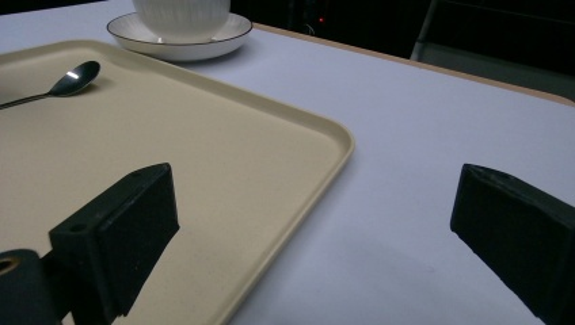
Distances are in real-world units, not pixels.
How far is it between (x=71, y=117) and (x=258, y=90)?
169mm

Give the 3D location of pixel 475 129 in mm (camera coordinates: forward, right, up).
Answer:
(278, 179, 31)

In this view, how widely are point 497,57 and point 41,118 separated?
68.33 inches

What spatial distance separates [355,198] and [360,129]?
0.291 feet

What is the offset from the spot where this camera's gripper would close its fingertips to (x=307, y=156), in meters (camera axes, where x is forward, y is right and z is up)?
(0.109, 0.006, 0.011)

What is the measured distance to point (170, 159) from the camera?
0.690 ft

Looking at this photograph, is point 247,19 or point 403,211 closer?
point 403,211

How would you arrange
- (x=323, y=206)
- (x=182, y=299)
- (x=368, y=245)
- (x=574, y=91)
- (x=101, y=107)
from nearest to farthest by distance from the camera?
1. (x=182, y=299)
2. (x=368, y=245)
3. (x=323, y=206)
4. (x=101, y=107)
5. (x=574, y=91)

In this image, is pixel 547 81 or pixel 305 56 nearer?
pixel 305 56

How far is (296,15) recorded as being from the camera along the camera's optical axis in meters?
1.725

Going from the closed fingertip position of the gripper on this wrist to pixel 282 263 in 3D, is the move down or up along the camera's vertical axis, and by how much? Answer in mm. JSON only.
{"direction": "down", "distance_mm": 46}

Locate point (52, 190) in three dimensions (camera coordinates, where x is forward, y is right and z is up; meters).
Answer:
(0.181, -0.146, -0.017)

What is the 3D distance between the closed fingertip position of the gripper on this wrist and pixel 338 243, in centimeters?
7.0

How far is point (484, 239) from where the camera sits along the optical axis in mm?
83

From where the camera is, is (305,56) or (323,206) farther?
(305,56)

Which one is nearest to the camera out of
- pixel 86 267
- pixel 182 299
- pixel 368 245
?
pixel 86 267

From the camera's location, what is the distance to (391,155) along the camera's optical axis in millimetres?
235

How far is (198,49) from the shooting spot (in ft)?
1.079

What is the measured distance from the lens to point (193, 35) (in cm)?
34.4

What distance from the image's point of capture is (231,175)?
20.1cm

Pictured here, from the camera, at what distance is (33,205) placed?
0.563 feet

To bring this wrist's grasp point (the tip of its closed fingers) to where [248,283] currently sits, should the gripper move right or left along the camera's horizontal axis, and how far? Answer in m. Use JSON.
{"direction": "left", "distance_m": 0.026}

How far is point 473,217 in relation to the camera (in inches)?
3.40

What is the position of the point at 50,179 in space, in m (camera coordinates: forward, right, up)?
(0.189, -0.152, -0.011)

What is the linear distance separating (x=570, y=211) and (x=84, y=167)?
242 millimetres

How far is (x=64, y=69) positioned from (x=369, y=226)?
35.0 centimetres

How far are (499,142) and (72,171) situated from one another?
0.341 meters
